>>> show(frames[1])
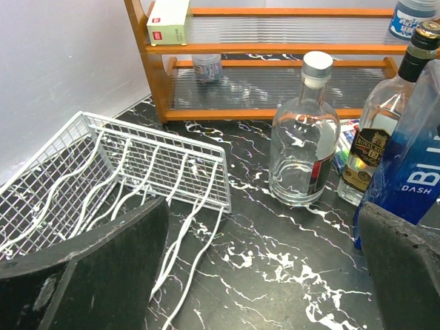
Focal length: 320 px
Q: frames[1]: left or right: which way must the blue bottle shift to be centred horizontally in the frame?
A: left
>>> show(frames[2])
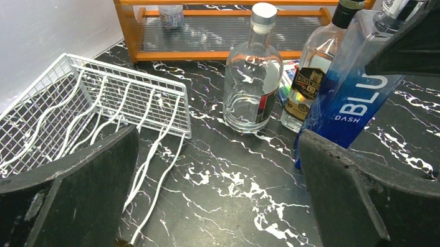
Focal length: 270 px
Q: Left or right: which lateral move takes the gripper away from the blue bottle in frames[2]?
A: left
